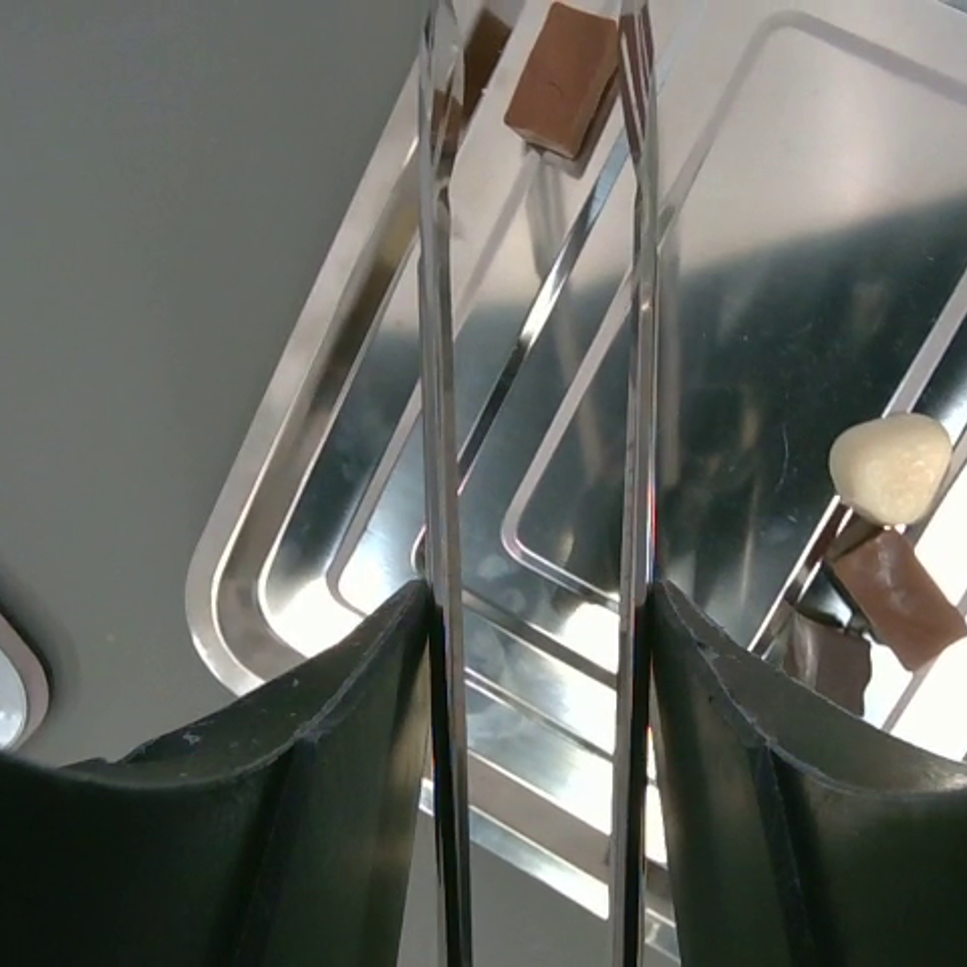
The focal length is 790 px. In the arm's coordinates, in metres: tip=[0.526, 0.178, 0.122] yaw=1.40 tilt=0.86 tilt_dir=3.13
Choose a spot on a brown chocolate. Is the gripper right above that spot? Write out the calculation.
Brown chocolate: pixel (571, 65)
Spot straight below the gripper: (603, 547)
Gap right in the picture ≈ -0.008 m
Gap up in the picture ≈ 0.140 m
Picture right, in the arm's axes = (cos(yaw), sin(yaw)) = (cos(1.40), sin(1.40)) = (0.170, 0.985)
Picture up, in the arm's axes = (-sin(yaw), cos(yaw)) = (-0.985, 0.170)
Move = gap right × picture right + gap up × picture up = -0.008 × (0.170, 0.985) + 0.140 × (-0.985, 0.170) = (-0.139, 0.016) m
Target = tip + move = (0.526, 0.178) + (-0.139, 0.016) = (0.387, 0.194) m
Distance to move = √((-0.139)² + 0.016²) = 0.140 m
Lined up (within 0.02 m)? 0.140 ≥ 0.02, so no
